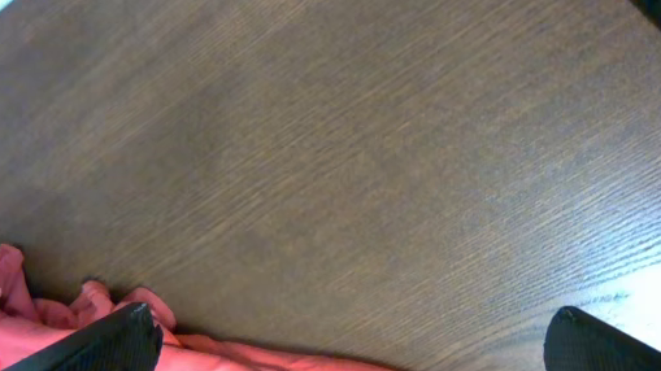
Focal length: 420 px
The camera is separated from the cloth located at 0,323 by 28.6 centimeters.
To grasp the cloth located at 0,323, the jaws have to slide left.
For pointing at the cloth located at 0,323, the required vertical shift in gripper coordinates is down.
